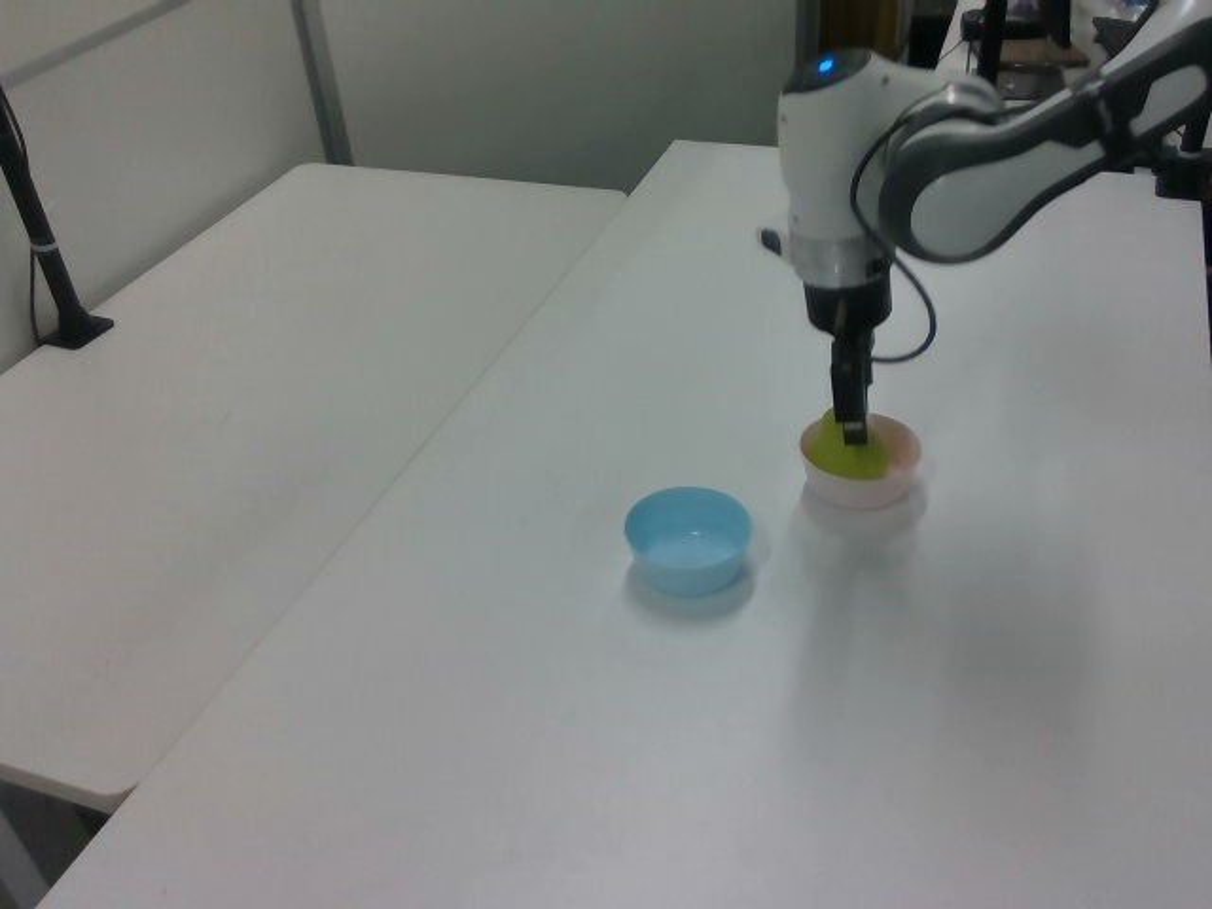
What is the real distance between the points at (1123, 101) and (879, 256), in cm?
23.1
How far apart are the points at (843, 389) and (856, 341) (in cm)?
4.3
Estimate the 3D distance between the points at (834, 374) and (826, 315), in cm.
5.1
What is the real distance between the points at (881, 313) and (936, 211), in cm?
19.0
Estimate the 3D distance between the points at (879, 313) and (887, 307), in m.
0.011
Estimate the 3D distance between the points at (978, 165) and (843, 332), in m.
0.228
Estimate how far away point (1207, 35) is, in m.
0.745
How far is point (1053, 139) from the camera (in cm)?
78.4
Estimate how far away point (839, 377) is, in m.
0.992
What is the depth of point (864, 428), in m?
1.047
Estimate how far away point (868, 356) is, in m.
1.026
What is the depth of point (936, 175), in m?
0.804
